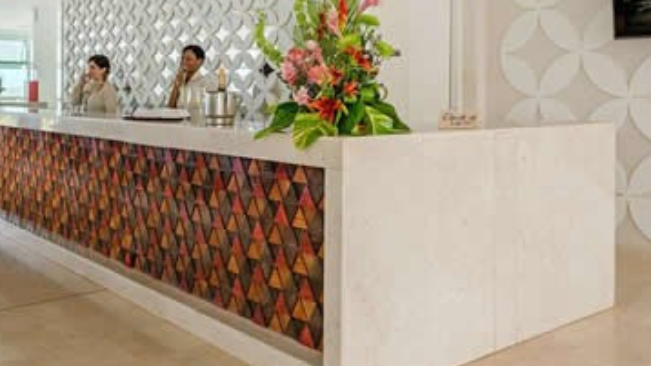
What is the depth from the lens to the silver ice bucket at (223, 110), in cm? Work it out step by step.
Edge pixels: (202, 107), (239, 107)
True span parallel to the image plane ~ 18.7 cm
Apparent span = 239 - 202 = 37 px
Focal length ~ 670 px
Depth = focal length * true span / apparent span = 670 * 18.7 / 37 = 338.6 cm
